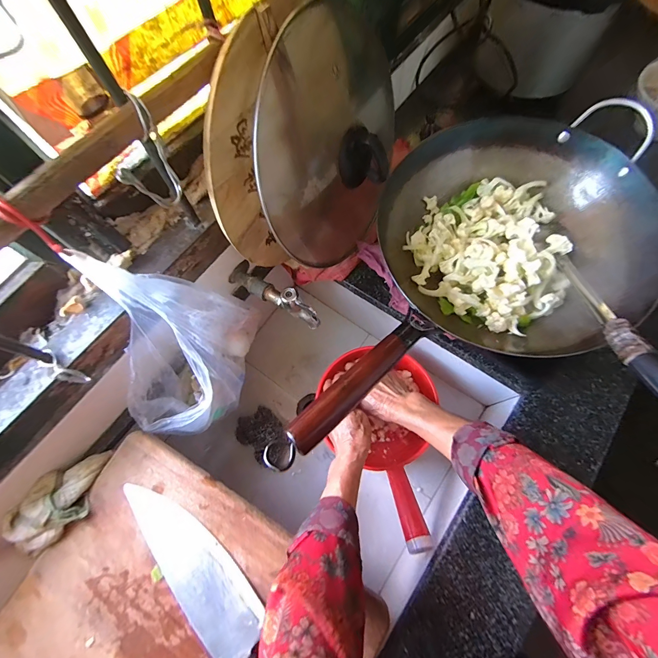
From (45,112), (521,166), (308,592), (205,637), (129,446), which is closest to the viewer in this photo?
(308,592)

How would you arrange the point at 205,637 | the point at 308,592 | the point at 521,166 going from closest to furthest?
the point at 308,592 < the point at 205,637 < the point at 521,166

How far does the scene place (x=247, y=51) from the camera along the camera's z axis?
12.58 inches

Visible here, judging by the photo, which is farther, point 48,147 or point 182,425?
point 182,425

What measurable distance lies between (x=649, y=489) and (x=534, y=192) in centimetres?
130.8

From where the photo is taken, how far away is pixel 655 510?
3.744ft

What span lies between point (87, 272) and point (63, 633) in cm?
42.8

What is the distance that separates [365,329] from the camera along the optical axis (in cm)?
71.2

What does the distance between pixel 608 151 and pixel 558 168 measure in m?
0.056

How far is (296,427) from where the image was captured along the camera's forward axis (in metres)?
0.299

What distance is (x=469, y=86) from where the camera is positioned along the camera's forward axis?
70.6 cm

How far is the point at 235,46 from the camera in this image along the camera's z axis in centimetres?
30.9

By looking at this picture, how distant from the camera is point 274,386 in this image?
68.5cm

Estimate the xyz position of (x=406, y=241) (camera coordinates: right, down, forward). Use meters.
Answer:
(0.113, -0.128, 0.487)

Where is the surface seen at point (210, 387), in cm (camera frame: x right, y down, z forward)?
(-16.1, 7.9, 45.1)

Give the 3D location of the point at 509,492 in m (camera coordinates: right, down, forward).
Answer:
(0.178, 0.161, 0.326)

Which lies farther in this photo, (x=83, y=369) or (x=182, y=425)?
(x=182, y=425)

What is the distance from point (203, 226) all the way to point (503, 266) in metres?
0.402

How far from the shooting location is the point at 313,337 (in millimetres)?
716

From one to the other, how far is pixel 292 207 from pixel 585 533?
0.490 metres

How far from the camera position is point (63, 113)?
342mm

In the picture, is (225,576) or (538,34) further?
(538,34)

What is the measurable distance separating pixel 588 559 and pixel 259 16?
1.764 feet
